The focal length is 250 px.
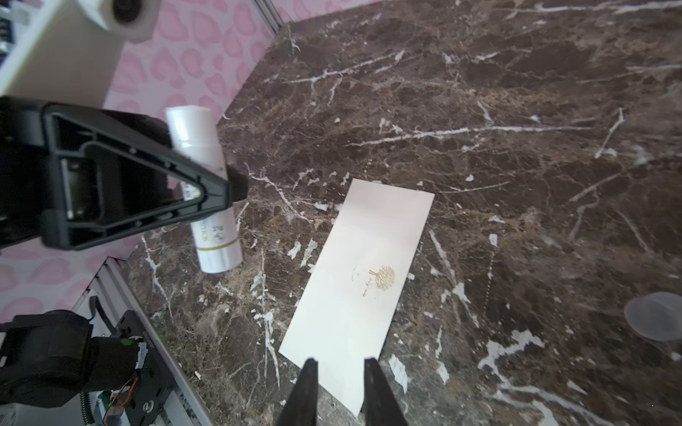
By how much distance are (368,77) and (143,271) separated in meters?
0.55

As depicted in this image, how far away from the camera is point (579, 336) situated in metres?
0.19

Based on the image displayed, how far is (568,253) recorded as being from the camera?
208 millimetres

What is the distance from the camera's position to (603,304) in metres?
0.19

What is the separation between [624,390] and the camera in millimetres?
167

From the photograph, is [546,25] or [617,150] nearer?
[617,150]

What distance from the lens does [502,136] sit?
0.899 ft

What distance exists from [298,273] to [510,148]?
27.7 centimetres

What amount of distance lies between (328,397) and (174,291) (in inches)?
12.76

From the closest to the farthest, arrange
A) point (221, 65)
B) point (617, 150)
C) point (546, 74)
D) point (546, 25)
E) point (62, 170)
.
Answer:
point (62, 170) → point (617, 150) → point (546, 74) → point (546, 25) → point (221, 65)

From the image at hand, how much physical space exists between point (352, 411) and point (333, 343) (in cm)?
5.6

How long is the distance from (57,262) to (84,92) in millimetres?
600

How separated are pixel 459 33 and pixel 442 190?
25.1 cm

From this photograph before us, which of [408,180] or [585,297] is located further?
[408,180]

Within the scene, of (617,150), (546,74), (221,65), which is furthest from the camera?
(221,65)

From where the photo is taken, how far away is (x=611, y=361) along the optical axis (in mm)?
174

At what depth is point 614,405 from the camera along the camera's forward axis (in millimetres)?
166

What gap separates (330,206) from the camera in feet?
1.13

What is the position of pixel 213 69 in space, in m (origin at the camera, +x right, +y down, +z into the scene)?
(-0.338, -0.357, 0.654)

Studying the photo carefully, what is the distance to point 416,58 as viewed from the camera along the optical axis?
387mm

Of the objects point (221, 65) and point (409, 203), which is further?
point (221, 65)

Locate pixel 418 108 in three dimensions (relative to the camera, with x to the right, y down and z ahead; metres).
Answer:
(0.107, -0.135, 0.344)

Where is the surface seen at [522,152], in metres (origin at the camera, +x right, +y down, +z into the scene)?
(0.187, -0.059, 0.258)
